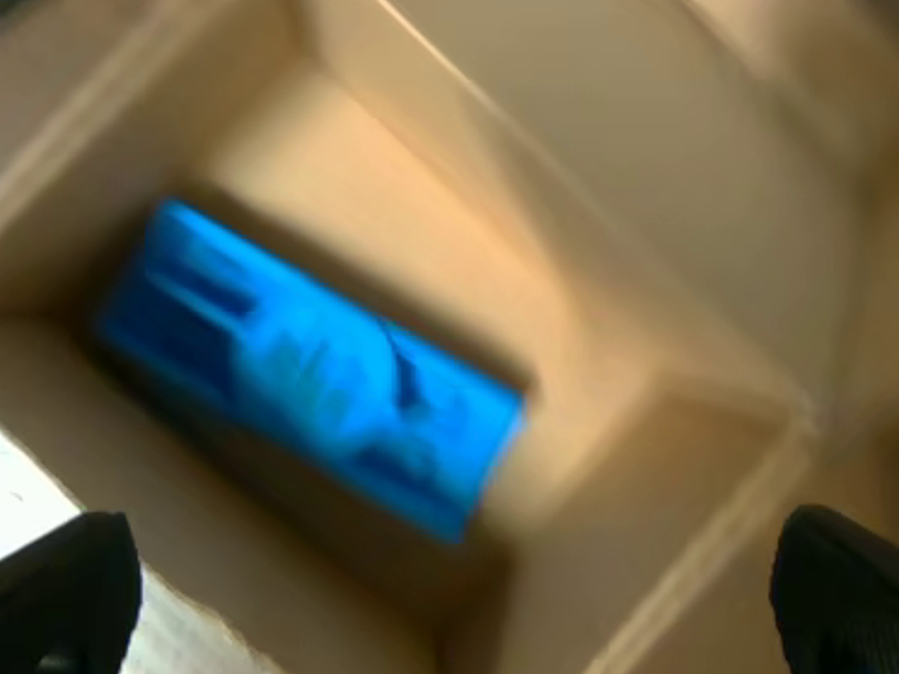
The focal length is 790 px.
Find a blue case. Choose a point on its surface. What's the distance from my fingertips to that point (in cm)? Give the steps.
Where the fingertips would meet: pixel (445, 567), depth ≈ 9.5 cm
Blue case: pixel (247, 341), depth ≈ 26.8 cm
Ahead = object depth - fingertip depth = 26.8 - 9.5 = 17.3 cm
Right of the fingertips ≈ -6.8 cm
Down from the fingertips ≈ -1.3 cm
Distance = √(ahead² + right² + down²) = √(17.3² + (-6.8)² + (-1.3)²) = 18.6 cm
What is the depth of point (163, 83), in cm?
19.9
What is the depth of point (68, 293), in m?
0.272
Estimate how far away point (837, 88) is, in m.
0.278
